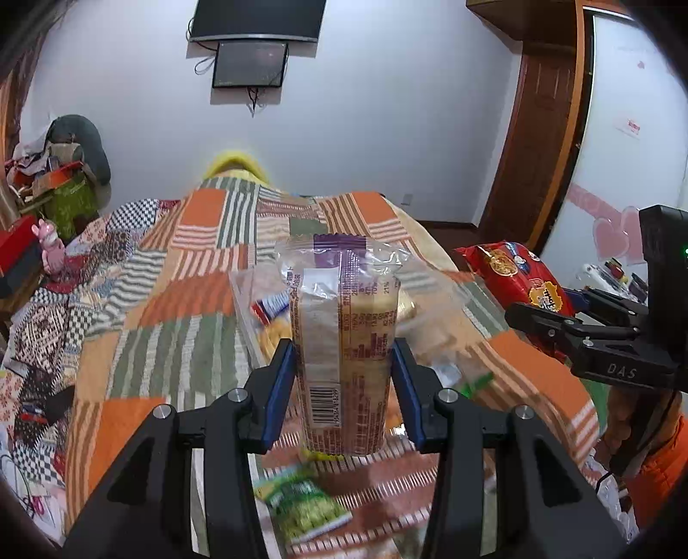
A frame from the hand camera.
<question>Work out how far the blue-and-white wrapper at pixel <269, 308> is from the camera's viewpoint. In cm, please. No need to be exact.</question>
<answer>In this image, the depth of the blue-and-white wrapper at pixel <269, 308> is roughly 30 centimeters.</answer>
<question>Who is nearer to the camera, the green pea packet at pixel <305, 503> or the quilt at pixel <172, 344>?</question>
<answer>Of the green pea packet at pixel <305, 503> and the quilt at pixel <172, 344>, the one in front from the camera's view is the green pea packet.</answer>
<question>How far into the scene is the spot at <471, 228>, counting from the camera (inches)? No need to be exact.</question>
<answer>The spot at <471, 228> lies at roughly 93 inches from the camera.</answer>
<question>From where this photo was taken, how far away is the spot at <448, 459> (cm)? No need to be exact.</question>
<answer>From where the picture was taken, the spot at <448, 459> is about 5 centimeters away.</answer>
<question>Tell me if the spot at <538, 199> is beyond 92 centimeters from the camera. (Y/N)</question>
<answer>Y</answer>
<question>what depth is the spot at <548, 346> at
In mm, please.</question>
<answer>The z-distance from the camera to the spot at <548, 346> is 126 millimeters.</answer>
